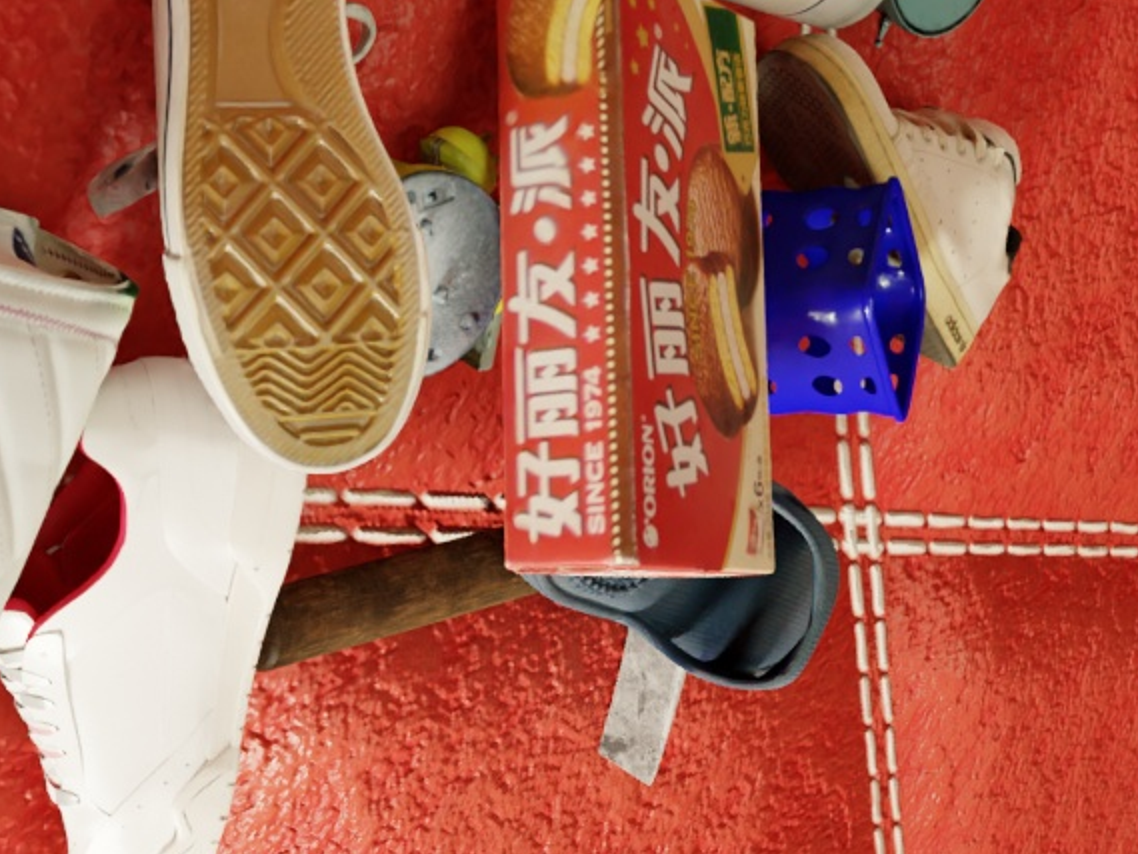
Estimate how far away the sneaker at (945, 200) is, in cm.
89.6
